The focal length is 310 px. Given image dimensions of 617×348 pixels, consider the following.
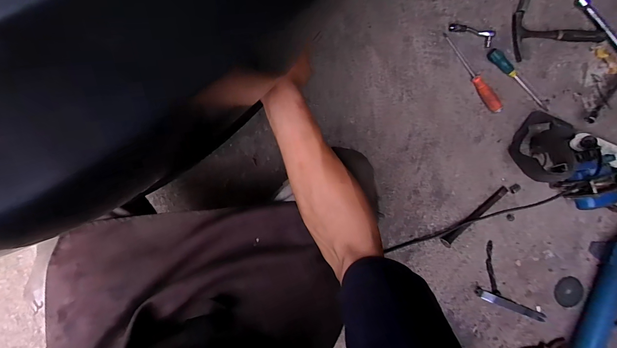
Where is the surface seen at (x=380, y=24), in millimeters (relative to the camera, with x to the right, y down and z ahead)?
(195, -407, 841)

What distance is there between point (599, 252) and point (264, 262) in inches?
38.80

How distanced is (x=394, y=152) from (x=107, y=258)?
694 millimetres

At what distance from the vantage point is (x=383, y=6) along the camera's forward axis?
840mm

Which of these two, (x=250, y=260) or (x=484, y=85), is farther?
(x=484, y=85)

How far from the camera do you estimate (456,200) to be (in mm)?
858

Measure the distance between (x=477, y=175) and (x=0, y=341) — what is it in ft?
4.273

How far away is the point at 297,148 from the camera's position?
0.407m

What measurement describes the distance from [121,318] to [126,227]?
5.27 inches

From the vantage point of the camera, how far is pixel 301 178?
40.7 cm

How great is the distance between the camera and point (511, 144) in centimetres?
87.5

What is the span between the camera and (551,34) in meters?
0.874

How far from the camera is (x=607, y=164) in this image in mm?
793

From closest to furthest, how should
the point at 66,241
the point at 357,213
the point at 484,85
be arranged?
the point at 357,213, the point at 66,241, the point at 484,85

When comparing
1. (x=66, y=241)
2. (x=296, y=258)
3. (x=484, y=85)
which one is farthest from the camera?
(x=484, y=85)

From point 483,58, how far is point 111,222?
3.156ft

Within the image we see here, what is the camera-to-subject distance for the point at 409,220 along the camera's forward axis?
0.856m

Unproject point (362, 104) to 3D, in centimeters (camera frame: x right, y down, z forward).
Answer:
(14.8, -18.8, 84.1)

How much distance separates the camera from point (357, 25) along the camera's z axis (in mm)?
836

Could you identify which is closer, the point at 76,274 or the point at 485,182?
the point at 76,274

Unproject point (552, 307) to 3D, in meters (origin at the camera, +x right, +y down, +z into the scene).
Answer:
(0.687, 0.376, 0.867)

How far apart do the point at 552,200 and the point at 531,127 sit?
21.3 cm

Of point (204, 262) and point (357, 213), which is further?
point (204, 262)
